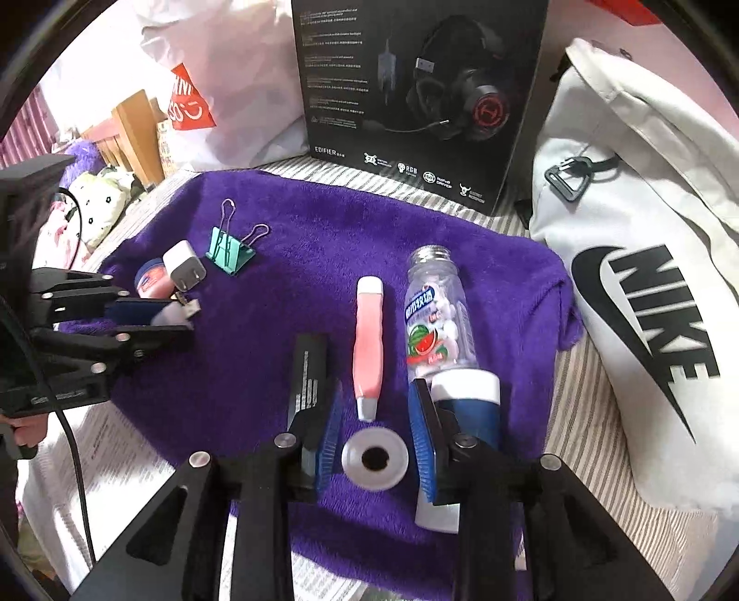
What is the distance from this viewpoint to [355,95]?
0.197m

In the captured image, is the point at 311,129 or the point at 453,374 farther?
the point at 311,129

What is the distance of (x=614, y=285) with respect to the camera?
12.8 centimetres

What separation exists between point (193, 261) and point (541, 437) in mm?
247

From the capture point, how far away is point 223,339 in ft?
0.556

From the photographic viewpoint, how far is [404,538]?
110 millimetres

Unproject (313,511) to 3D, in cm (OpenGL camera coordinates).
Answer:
(-3.2, -10.2, -11.8)

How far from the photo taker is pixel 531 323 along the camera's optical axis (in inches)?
6.08

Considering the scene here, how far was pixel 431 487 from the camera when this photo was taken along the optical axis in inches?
2.75

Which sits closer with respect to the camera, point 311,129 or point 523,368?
point 523,368

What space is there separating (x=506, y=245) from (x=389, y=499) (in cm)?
16.7

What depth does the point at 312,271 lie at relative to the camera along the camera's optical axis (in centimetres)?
19.6

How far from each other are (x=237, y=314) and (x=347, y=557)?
0.166 meters

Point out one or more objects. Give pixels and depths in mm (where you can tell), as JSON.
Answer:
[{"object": "clear candy bottle", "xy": [439, 319]}, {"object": "pink pen-shaped tube", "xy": [368, 344], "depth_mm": 156}, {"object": "white tape roll", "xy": [375, 457], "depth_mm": 110}, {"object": "blue-and-white container", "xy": [466, 402], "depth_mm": 117}]

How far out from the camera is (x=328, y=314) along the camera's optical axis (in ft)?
0.584

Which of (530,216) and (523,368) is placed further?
(530,216)

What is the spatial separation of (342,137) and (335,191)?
9.9 cm

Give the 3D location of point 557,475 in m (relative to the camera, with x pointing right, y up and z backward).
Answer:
(0.052, -0.045, -0.059)
